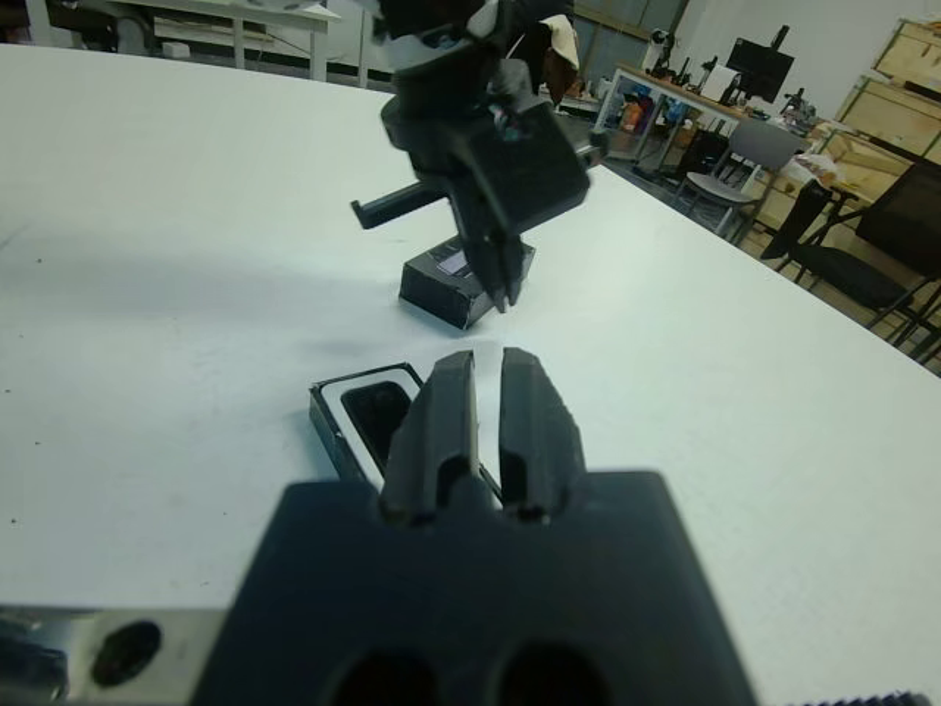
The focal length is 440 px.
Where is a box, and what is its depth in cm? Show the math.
Location: (438, 283)
Edge pixels: (422, 253), (461, 329)
Span in the image = √((461 − 422)² + (329 − 253)²) = 85 px
Physical span ≈ 5.8 cm
Depth = focal length × physical span / span in the image = 440 × 5.8 / 85 = 30.0 cm
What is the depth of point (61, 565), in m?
0.14
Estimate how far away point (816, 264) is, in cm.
231.0
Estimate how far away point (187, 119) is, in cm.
44.1
